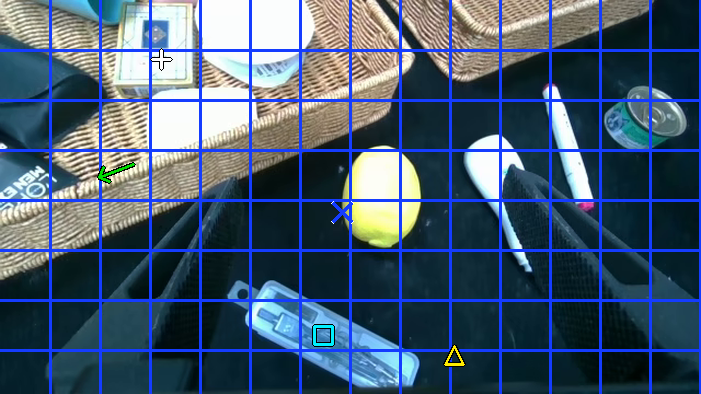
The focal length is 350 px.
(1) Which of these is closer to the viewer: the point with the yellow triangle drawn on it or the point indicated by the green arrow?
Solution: The point indicated by the green arrow is in front.
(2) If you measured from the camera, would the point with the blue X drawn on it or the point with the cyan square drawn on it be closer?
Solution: The point with the cyan square drawn on it sits closer.
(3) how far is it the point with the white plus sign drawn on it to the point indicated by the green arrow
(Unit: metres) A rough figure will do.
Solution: They're about 0.14 m apart.
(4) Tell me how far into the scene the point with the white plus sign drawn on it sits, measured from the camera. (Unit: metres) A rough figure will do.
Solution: I'd estimate 0.31 m.
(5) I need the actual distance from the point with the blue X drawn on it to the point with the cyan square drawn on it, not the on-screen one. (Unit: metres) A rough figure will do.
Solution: The distance is about 0.10 m.
